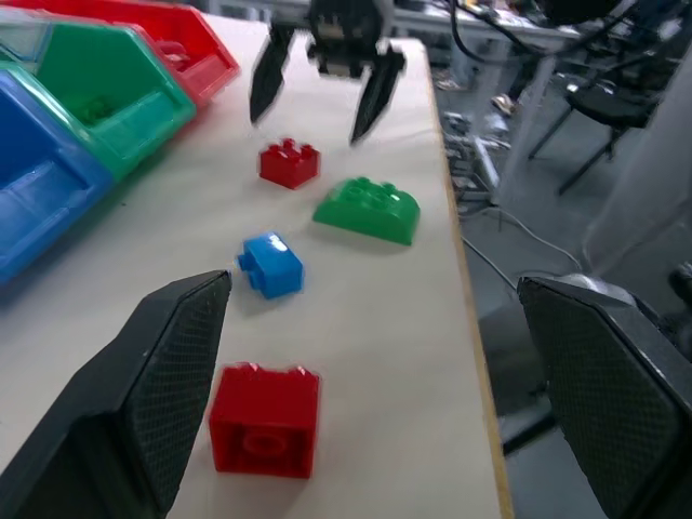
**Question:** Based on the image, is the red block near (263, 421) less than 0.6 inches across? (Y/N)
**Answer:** N

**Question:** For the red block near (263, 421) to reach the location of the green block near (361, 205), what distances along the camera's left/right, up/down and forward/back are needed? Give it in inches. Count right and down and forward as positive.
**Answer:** 1.3, -3.1, 5.1

